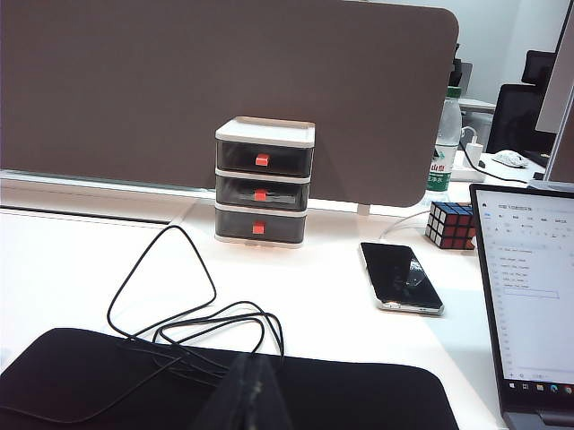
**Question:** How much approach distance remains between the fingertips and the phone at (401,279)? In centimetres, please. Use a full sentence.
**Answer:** Depth-wise, along the approach, the phone at (401,279) lies in front of the fingers by 33.2 centimetres.

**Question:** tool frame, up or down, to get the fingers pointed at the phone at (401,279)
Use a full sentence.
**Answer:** In gripper coordinates, the vertical direction toward the phone at (401,279) is down.

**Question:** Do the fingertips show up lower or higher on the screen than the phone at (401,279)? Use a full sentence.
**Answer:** In the picture, the fingertips appear lower than the phone at (401,279).

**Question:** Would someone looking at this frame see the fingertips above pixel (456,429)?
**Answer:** Yes.

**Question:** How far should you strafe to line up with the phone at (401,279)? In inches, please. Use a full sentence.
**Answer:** The TCP must translate sideways to align with the phone at (401,279), by 5.4 inches to the right.

